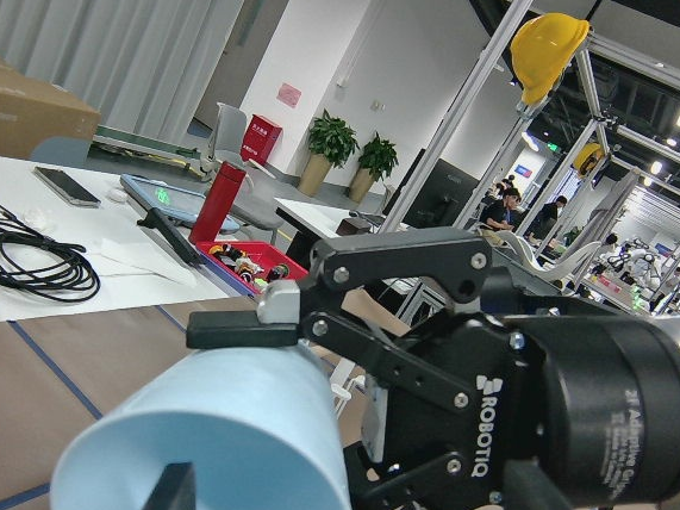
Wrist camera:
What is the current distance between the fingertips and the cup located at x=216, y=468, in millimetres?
41 mm

